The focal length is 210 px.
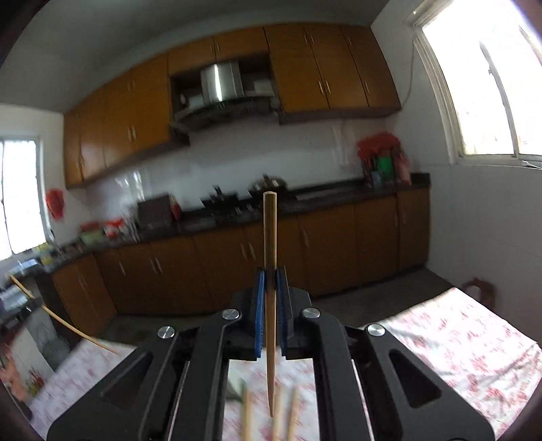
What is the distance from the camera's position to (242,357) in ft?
0.218

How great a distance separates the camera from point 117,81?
4.384 ft

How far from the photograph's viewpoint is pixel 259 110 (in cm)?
161.9

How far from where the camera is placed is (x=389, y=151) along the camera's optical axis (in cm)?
163.2

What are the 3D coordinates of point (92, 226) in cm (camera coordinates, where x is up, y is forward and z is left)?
(-6.5, 173.4, 201.8)

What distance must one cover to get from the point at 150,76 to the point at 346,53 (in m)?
1.816

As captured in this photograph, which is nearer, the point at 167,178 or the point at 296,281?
the point at 296,281

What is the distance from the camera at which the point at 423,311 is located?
0.400 m

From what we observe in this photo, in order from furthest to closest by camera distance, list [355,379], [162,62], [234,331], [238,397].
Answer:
1. [162,62]
2. [238,397]
3. [234,331]
4. [355,379]

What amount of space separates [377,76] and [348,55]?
0.324 meters

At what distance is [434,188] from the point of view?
1.323m

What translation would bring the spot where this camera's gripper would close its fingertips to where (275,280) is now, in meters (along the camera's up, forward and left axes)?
(0.001, -0.009, -0.002)

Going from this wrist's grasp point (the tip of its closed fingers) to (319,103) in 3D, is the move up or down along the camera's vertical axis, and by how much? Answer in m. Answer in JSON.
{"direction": "up", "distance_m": 0.971}

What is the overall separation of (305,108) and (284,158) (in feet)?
1.800

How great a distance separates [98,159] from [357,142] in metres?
2.616

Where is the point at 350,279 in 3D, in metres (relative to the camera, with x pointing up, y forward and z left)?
(-0.458, 1.512, -0.628)

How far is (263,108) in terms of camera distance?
1.603m

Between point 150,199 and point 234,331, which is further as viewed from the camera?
point 150,199

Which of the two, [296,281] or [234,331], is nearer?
[234,331]

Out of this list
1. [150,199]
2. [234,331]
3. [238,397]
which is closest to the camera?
[234,331]

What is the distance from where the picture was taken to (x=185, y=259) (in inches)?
57.24

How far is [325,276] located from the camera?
1.500 metres

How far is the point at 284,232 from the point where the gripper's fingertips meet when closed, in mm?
1302

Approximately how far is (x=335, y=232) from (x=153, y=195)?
5.899 ft

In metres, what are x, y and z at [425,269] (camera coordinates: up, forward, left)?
(-0.460, 1.516, -1.448)

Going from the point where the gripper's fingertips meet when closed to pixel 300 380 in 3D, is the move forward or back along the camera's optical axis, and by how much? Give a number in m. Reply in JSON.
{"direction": "forward", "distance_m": 0.189}

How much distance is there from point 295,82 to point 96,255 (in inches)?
92.83
